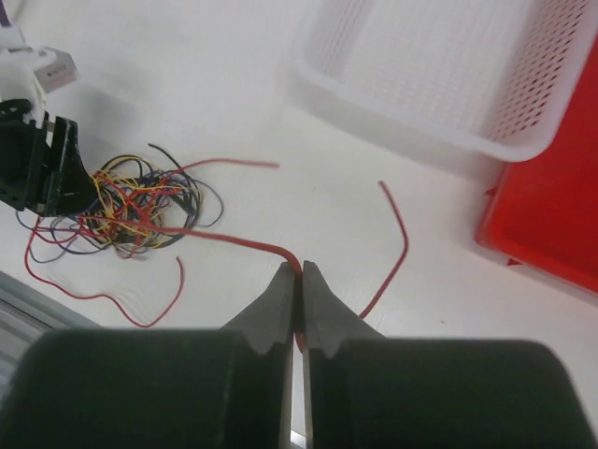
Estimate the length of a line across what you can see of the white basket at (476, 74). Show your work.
Actual span: about 25.6 cm
Edge pixels: (309, 80), (576, 80)
Span in pixels = 576 - 309 = 267 px
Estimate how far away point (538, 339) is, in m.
0.407
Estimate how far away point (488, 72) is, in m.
0.459
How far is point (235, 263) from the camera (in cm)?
43.6
